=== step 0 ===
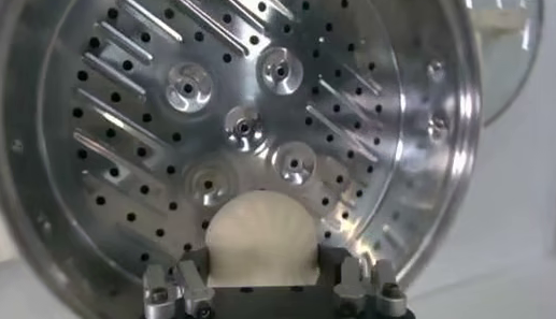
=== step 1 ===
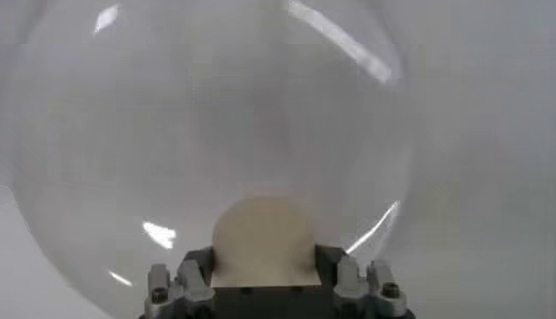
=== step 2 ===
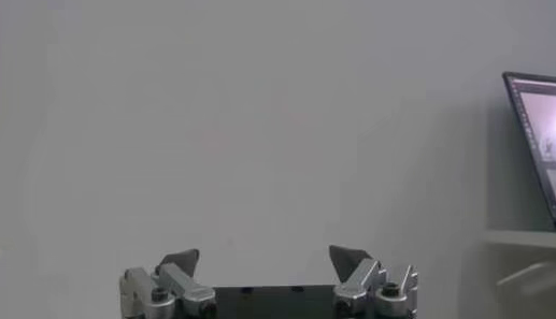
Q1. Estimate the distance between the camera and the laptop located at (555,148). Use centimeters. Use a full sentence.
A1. Seen from the camera, the laptop located at (555,148) lies at a depth of 52.0cm.

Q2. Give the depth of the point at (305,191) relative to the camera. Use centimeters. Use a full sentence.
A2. The depth of the point at (305,191) is 52.5cm.

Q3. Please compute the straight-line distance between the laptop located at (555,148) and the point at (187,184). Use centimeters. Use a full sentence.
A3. Measured point to point, the laptop located at (555,148) and the point at (187,184) are 52.2cm apart.

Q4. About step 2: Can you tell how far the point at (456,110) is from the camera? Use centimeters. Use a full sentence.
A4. The camera sees the point at (456,110) at a depth of 58.1cm.

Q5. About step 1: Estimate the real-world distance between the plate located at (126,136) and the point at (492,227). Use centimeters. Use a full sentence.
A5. The Euclidean distance from the plate located at (126,136) to the point at (492,227) measures 33.2cm.

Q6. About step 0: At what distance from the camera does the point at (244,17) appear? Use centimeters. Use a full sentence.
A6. The camera sees the point at (244,17) at a depth of 26.2cm.

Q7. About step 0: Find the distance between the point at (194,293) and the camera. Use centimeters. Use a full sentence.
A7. Looking through the camera, the point at (194,293) is about 14.6cm away.

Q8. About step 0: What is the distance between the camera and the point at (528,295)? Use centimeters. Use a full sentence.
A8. The camera depth at the point at (528,295) is 57.0cm.

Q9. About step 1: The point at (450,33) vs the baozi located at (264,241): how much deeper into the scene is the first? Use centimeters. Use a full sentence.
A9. The extra depth of the point at (450,33) over the baozi located at (264,241) is 11.2cm.

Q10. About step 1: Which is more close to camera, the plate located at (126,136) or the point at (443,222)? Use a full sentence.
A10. Of the plate located at (126,136) and the point at (443,222), the lower depth value goes to the plate located at (126,136).

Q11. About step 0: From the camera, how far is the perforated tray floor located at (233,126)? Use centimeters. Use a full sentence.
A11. The perforated tray floor located at (233,126) has a depth from the camera of 26.7cm.

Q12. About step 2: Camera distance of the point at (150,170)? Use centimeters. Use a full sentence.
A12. The point at (150,170) is at a depth of 49.4cm.

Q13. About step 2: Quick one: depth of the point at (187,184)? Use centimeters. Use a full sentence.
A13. The range from the camera to the point at (187,184) is 50.0cm.

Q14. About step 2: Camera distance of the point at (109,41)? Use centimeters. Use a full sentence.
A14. The depth of the point at (109,41) is 50.8cm.

